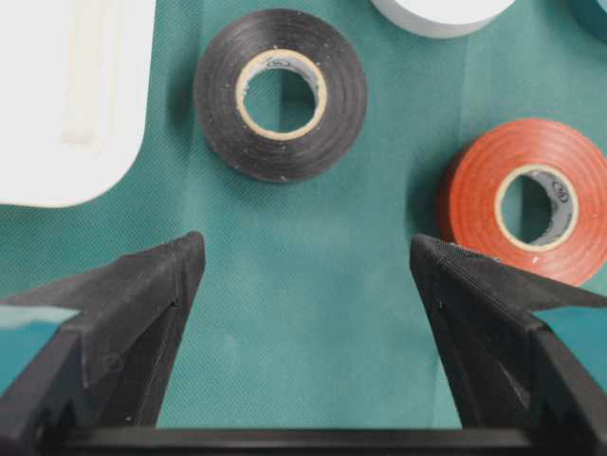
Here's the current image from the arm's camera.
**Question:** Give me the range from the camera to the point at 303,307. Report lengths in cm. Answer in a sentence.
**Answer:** The distance between the lens and the point at 303,307 is 25.9 centimeters.

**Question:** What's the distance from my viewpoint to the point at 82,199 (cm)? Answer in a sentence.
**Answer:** In this image, the depth of the point at 82,199 is roughly 21.4 centimeters.

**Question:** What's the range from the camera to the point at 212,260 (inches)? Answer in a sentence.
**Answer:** The camera is separated from the point at 212,260 by 10.1 inches.

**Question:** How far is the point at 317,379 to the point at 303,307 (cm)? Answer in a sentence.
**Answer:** The Euclidean distance from the point at 317,379 to the point at 303,307 measures 3.1 centimeters.

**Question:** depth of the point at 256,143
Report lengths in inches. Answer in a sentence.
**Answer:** The distance between the lens and the point at 256,143 is 9.5 inches.

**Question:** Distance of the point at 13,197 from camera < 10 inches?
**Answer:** yep

